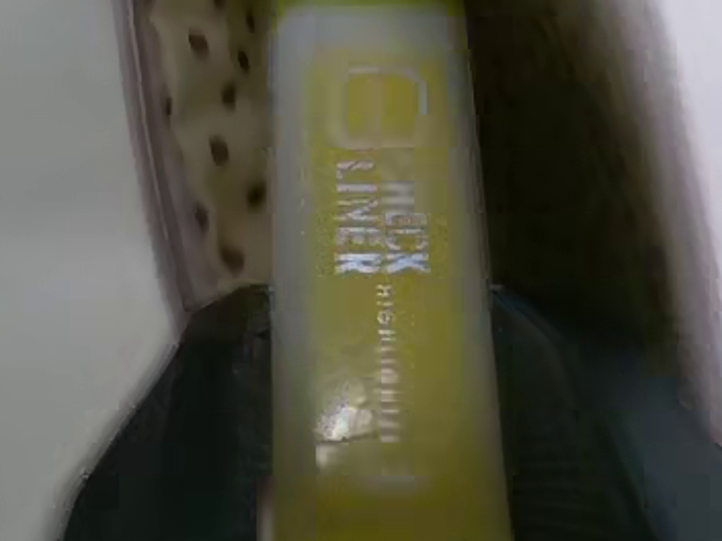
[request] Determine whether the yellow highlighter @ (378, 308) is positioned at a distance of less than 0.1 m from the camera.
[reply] yes
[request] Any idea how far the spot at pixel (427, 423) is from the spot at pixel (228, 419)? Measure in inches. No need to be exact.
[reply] 1 in
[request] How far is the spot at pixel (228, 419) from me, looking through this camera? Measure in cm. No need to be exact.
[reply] 7 cm
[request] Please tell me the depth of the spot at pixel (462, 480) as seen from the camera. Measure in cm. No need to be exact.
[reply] 8 cm
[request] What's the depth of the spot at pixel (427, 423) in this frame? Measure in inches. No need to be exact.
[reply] 3 in
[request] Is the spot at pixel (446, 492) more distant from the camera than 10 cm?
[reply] no
